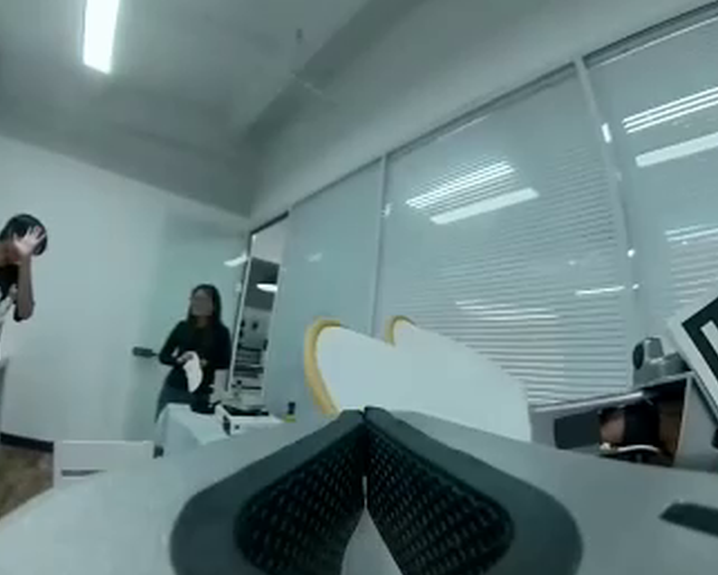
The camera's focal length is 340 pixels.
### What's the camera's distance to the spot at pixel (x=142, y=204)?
105.7 in, roughly.

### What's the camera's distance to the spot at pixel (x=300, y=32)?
78.9 in, roughly.

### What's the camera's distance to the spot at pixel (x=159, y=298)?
107.3 in, roughly.

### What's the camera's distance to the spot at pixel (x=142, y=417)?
100.0 in, roughly.

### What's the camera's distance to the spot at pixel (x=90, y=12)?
45.6 in, roughly.

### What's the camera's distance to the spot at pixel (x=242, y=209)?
130.5 in, roughly.

